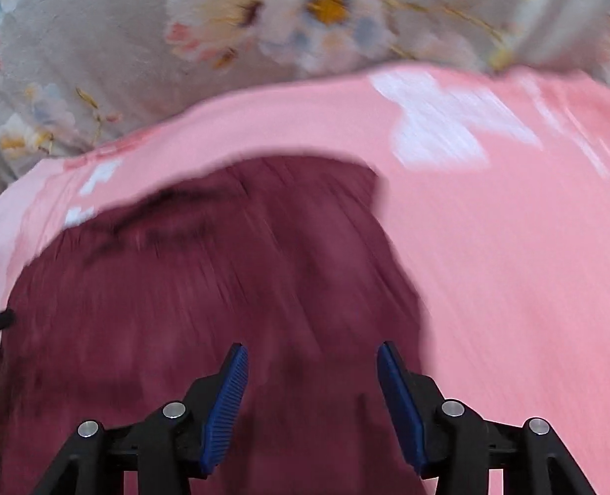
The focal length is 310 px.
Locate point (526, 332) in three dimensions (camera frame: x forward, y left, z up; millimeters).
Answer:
(166, -153, -55)

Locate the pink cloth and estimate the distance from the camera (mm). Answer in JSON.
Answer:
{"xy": [533, 264], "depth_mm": 200}

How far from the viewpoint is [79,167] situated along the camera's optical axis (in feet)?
1.763

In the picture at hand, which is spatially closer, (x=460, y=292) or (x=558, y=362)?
(x=558, y=362)

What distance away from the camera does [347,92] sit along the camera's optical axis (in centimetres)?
45.9

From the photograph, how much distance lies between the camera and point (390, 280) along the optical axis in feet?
0.664

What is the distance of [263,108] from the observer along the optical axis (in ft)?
1.478

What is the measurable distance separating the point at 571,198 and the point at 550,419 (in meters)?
0.239

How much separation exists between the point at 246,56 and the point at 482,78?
423mm

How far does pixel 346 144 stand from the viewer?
14.06 inches

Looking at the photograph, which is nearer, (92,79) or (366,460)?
(366,460)

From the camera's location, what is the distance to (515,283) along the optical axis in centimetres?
19.4

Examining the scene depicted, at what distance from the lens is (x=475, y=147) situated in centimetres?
30.9

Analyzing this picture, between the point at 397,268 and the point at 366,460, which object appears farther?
the point at 397,268

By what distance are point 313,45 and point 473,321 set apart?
1.575 ft

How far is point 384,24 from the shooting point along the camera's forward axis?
39.9cm

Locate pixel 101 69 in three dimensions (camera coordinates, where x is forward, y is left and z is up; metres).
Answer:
(0.394, 0.368, 0.332)

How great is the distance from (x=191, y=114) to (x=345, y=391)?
54.4 centimetres
